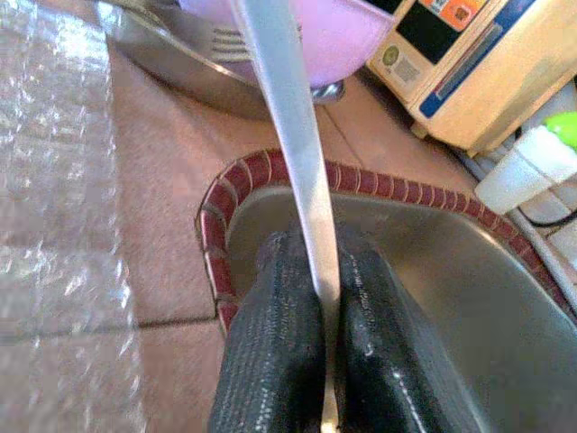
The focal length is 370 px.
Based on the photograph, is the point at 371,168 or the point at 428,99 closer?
the point at 371,168

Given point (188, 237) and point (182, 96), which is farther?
point (182, 96)

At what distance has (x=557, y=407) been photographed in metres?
0.292

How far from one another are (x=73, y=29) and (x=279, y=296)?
185mm

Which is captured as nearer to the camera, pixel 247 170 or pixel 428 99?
pixel 247 170

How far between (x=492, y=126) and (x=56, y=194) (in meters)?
0.376

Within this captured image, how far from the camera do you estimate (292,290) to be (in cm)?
6.5

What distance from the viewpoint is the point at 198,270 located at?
12.1cm

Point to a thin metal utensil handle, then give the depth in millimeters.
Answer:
[283, 135], 59 millimeters

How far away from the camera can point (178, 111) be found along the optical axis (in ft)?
0.588

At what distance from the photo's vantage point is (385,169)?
27.7cm

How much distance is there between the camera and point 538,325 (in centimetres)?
30.7

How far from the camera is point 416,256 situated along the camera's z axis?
0.345m

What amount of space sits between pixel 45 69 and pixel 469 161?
1.282 feet

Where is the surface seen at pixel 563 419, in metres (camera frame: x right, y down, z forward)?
(0.220, 0.165, 0.288)

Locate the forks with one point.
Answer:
[225,40]

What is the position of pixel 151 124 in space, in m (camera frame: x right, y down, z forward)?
(-0.060, -0.038, 0.160)

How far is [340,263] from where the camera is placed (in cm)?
7.0

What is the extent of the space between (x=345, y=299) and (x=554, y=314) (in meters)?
0.324
